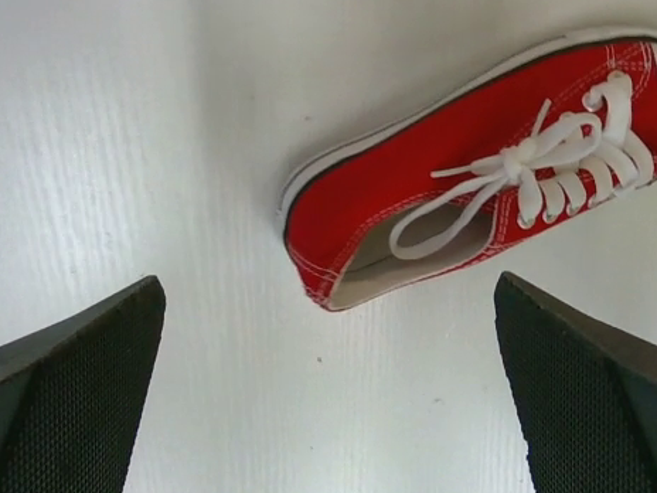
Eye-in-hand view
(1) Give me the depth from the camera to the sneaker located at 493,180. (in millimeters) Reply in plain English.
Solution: From the lens, the sneaker located at 493,180 is about 245 mm away.
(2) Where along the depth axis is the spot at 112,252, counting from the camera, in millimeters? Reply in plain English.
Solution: The distance from the camera to the spot at 112,252 is 278 mm.
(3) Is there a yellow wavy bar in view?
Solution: no
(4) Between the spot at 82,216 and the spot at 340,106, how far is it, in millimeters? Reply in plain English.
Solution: Measured point to point, the spot at 340,106 and the spot at 82,216 are 138 mm apart.
